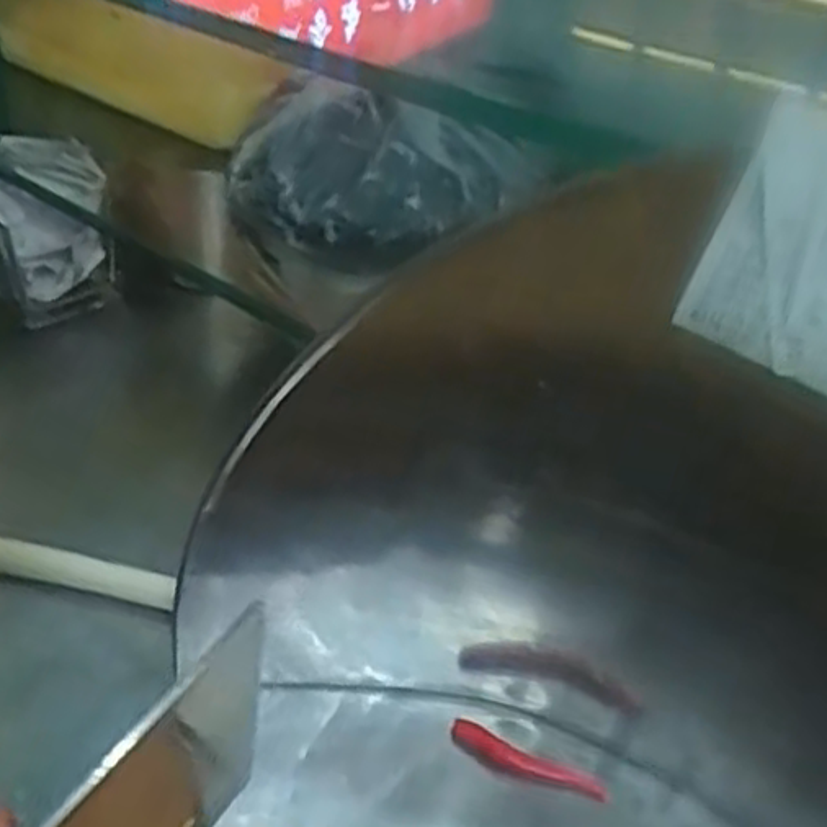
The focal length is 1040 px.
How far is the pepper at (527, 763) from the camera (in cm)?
52.6
